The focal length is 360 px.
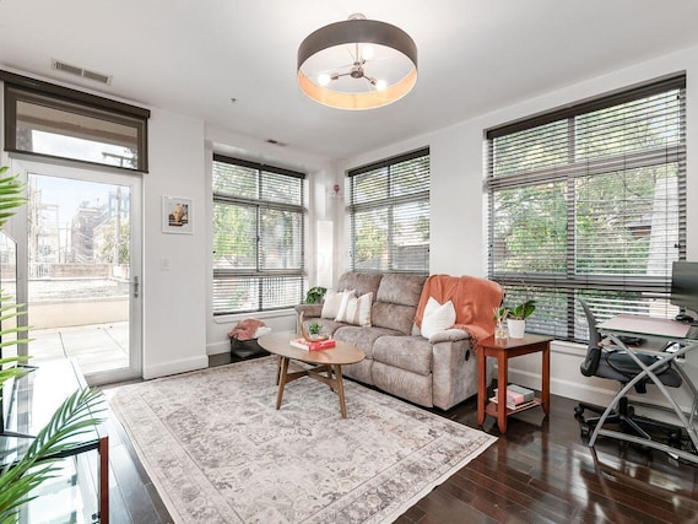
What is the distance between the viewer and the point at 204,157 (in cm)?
419

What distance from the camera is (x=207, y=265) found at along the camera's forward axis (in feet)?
14.7

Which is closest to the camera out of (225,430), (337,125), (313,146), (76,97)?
(225,430)

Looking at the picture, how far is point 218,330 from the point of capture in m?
4.59

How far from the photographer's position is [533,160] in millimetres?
3609

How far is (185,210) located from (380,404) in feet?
9.28

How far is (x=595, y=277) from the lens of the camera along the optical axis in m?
3.23

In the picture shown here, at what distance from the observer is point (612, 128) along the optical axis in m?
3.16

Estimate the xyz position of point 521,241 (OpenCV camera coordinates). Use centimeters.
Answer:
(172, -21, 367)

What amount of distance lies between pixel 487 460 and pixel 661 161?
2.65m

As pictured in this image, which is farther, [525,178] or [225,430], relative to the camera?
[525,178]

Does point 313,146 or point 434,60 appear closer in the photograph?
point 434,60

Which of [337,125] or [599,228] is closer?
[599,228]

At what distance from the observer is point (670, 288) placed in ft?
9.34

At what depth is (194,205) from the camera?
13.0ft

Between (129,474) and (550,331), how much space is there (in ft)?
11.6

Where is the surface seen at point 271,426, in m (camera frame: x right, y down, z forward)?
(-0.57, 1.20, 2.64)

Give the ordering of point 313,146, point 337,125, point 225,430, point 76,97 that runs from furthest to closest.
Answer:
point 313,146
point 337,125
point 76,97
point 225,430

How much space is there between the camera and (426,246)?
4.58 m

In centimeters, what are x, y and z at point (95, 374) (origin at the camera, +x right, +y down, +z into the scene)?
(-245, 109, 341)

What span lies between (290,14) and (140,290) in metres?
2.91

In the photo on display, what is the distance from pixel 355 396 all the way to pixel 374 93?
2.47 metres

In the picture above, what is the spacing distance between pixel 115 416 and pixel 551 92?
4.64m
